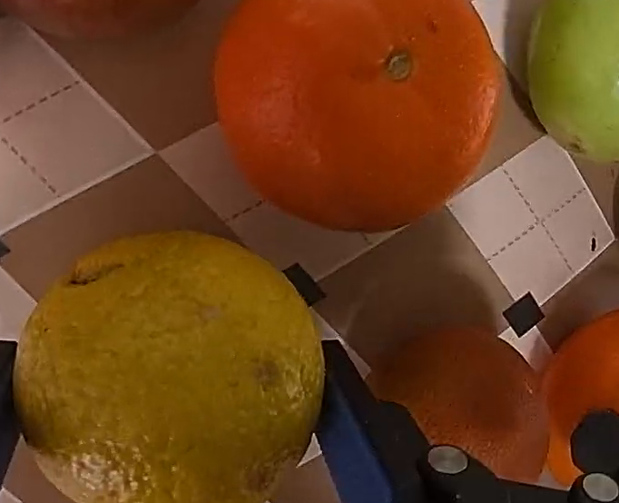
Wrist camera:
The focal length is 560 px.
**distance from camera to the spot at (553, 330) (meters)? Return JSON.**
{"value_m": 0.181}

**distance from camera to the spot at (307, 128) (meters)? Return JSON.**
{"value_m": 0.098}

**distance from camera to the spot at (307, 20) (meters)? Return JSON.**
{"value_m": 0.094}

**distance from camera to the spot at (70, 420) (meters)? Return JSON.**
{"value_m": 0.078}

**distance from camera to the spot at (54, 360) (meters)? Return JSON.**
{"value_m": 0.081}

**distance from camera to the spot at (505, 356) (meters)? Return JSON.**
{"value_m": 0.132}

